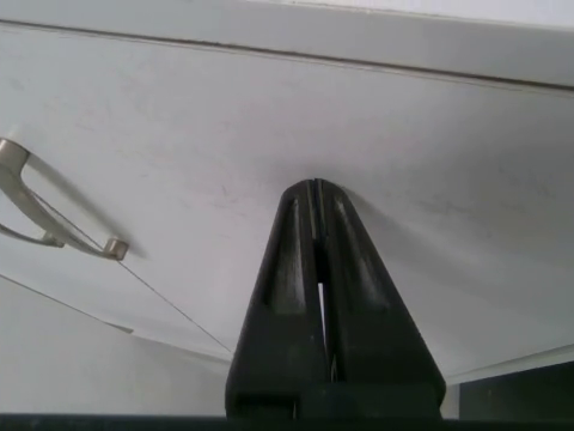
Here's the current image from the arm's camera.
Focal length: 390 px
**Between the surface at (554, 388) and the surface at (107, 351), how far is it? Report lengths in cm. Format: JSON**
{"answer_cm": 79.3}

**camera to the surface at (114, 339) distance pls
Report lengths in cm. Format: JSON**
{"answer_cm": 84.0}

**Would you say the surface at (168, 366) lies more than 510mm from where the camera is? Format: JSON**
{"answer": true}

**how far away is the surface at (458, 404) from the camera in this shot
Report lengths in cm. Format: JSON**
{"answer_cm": 79.8}

